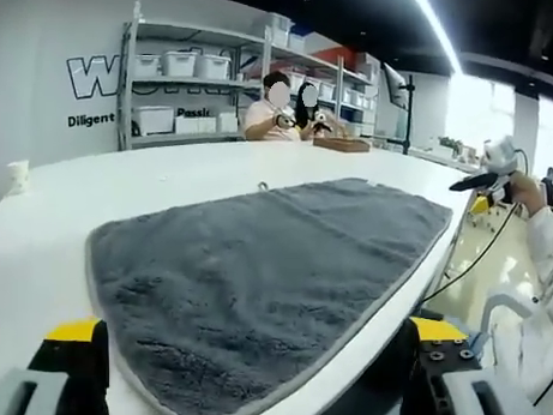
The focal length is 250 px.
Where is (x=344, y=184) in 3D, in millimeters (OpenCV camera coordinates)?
(183, -62, 658)

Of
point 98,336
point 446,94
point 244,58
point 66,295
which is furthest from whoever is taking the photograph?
point 446,94

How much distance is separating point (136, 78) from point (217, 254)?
7.413ft

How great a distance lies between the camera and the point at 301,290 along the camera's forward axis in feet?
0.784

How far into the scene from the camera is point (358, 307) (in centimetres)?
22.0

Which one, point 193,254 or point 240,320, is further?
point 193,254

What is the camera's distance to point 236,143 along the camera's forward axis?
4.452 ft

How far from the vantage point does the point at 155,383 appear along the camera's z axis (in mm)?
121

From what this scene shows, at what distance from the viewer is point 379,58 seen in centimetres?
479.3

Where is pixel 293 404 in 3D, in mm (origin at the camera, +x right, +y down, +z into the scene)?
(14, 129, 129)

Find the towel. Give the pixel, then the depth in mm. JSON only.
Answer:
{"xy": [248, 274], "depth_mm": 257}

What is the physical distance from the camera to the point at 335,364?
164 millimetres

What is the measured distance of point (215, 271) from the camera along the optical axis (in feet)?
0.830

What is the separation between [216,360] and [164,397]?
0.047 meters

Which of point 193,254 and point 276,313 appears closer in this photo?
point 276,313

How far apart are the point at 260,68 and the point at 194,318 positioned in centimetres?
334.9

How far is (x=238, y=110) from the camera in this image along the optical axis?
10.414ft

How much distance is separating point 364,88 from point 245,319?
18.094 feet
